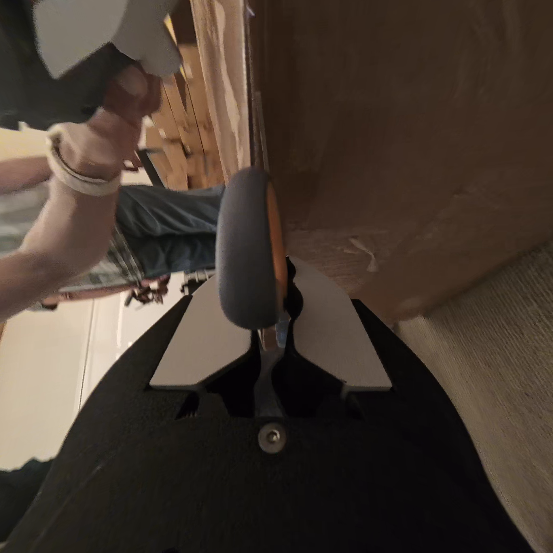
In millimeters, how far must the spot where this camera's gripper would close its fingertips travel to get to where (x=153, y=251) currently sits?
875

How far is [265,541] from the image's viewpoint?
0.037 meters

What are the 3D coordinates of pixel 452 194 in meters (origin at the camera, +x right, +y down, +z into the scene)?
(0.127, -0.059, 0.167)

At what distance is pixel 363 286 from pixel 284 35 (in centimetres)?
25.1

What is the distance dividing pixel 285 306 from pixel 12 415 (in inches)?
135.49

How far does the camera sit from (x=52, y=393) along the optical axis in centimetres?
225.8

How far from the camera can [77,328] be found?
8.306 feet

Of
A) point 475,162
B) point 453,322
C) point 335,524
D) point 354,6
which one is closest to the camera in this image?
point 335,524

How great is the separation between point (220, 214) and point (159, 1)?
126 millimetres

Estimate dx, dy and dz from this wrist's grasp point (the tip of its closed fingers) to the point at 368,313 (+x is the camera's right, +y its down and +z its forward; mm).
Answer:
(37, 24, -56)

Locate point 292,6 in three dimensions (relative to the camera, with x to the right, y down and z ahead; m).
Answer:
(0.005, -0.085, 0.073)

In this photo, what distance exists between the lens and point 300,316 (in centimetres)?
8.4

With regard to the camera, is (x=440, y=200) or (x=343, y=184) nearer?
(x=343, y=184)

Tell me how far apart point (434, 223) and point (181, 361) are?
0.215 m

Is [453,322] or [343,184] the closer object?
[343,184]

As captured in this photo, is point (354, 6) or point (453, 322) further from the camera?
point (453, 322)

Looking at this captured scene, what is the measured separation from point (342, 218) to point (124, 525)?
0.553ft

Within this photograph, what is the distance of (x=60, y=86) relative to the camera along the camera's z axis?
0.120m

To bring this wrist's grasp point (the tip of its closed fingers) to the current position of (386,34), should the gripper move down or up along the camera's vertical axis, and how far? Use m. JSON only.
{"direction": "up", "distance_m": 0.077}

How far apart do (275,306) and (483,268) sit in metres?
0.393

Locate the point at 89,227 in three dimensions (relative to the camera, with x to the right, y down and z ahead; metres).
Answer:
(-0.234, -0.062, 0.290)

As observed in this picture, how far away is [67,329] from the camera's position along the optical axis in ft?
8.273

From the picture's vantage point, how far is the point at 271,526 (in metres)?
0.038

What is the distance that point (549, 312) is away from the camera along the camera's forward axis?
31.1 centimetres

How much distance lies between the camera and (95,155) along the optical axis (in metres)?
0.195

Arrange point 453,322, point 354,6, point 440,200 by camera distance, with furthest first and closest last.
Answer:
point 453,322
point 440,200
point 354,6

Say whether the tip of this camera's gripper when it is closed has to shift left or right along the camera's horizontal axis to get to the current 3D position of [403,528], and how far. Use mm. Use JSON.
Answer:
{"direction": "right", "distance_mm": 23}
